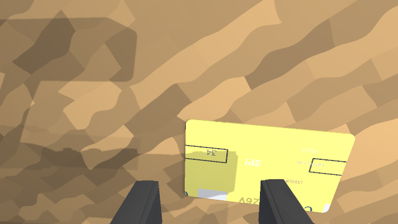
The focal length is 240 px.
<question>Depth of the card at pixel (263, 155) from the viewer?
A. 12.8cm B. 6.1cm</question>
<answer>A. 12.8cm</answer>
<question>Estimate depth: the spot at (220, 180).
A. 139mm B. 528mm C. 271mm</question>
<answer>A. 139mm</answer>
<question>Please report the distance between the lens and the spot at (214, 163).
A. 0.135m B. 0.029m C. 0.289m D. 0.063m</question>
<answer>A. 0.135m</answer>
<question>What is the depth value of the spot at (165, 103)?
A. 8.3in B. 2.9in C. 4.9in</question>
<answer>C. 4.9in</answer>
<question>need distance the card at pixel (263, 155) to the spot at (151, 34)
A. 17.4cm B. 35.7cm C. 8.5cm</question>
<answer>C. 8.5cm</answer>
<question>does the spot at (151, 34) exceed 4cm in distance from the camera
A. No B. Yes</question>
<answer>B. Yes</answer>
